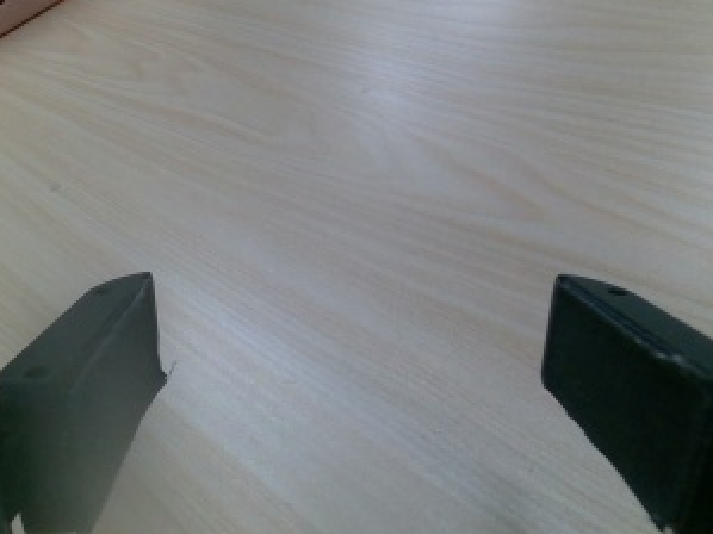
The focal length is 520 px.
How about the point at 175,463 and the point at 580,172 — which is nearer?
the point at 175,463

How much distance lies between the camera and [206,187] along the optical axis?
0.229 meters

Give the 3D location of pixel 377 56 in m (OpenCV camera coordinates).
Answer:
(0.011, -0.113, 0.279)

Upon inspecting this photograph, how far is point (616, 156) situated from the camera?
0.212 metres

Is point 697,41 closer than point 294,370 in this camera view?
No

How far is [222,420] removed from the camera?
15.9 centimetres

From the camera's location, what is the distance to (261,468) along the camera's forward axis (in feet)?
0.486

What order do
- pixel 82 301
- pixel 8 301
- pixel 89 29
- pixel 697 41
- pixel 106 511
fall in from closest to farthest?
pixel 82 301
pixel 106 511
pixel 8 301
pixel 697 41
pixel 89 29

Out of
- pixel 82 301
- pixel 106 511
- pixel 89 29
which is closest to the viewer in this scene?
pixel 82 301

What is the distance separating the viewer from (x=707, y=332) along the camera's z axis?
0.532 feet

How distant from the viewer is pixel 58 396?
2.38 inches

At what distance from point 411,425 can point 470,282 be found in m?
0.055

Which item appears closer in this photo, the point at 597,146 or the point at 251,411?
the point at 251,411

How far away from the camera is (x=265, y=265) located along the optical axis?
196 millimetres

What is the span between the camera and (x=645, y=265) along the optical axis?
17.9cm

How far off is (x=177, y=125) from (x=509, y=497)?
22.6 centimetres

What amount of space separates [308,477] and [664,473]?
0.096 m

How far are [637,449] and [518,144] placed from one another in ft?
0.543

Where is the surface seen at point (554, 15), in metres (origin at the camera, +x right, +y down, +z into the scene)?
(0.102, -0.131, 0.280)

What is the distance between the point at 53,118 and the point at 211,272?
6.83 inches

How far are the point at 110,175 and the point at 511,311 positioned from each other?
0.194 metres

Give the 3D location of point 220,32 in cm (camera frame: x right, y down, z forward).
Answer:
(-8.6, -14.9, 32.0)

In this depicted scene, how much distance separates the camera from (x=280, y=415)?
15.8 cm
